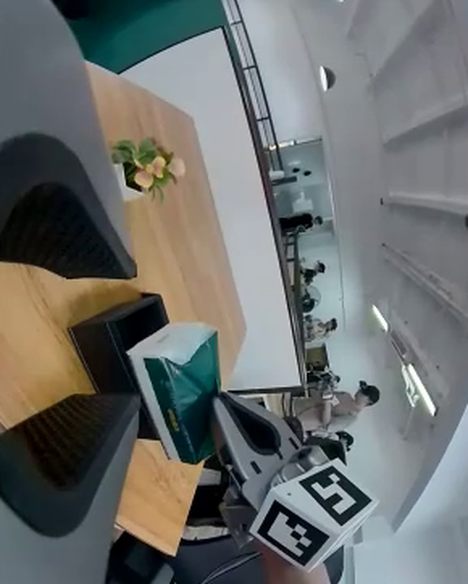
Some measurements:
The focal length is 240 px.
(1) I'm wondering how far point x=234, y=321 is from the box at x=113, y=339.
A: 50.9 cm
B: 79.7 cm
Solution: B: 79.7 cm
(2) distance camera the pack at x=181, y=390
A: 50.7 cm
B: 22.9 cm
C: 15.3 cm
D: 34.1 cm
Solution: B: 22.9 cm
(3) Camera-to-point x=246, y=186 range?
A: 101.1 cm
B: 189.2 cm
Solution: A: 101.1 cm
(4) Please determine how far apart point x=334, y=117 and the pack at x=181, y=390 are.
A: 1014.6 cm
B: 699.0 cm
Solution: B: 699.0 cm
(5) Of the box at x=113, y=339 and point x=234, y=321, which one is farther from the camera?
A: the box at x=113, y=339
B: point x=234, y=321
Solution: B: point x=234, y=321
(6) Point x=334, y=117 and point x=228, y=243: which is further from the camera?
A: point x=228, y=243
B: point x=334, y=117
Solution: B: point x=334, y=117
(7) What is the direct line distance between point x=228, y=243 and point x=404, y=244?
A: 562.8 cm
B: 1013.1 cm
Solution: A: 562.8 cm
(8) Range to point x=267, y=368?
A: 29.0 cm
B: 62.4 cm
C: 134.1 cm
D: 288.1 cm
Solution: C: 134.1 cm
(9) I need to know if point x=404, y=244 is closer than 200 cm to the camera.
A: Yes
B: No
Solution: B: No
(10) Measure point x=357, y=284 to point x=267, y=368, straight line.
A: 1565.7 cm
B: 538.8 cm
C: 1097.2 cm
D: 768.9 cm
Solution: B: 538.8 cm
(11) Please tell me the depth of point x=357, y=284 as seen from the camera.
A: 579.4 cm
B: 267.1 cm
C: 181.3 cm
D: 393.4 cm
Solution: A: 579.4 cm
